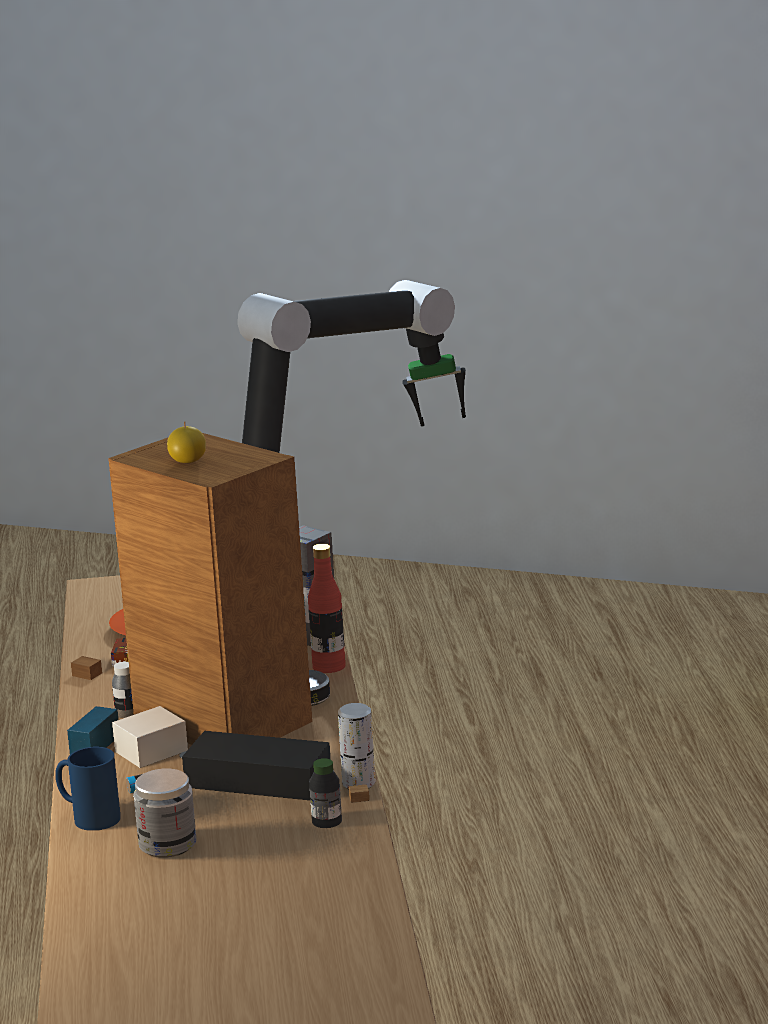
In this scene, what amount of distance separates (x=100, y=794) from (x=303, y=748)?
1.111ft

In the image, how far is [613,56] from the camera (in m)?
6.040

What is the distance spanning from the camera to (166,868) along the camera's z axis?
3282mm

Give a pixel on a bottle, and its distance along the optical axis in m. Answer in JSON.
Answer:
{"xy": [325, 795], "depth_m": 3.356}

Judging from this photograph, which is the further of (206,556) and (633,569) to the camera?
(633,569)

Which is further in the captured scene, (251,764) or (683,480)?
(683,480)

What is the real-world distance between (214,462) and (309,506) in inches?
130.27

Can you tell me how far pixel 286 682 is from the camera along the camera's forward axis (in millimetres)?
3667

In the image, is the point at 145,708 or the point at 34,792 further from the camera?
the point at 34,792

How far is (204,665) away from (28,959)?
1.420 metres

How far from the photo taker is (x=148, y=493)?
11.673ft

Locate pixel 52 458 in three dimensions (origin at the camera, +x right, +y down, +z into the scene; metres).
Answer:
(-1.084, -0.175, 7.154)

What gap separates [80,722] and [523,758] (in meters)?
2.048

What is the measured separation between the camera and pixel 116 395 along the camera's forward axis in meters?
6.985

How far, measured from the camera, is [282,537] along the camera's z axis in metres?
3.588

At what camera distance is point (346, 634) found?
20.653 feet

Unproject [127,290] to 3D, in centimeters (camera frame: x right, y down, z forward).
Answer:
(-80.2, -69.3, 683.9)

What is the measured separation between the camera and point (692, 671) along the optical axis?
593.7 cm

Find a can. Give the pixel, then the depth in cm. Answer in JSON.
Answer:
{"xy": [356, 745], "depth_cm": 345.4}
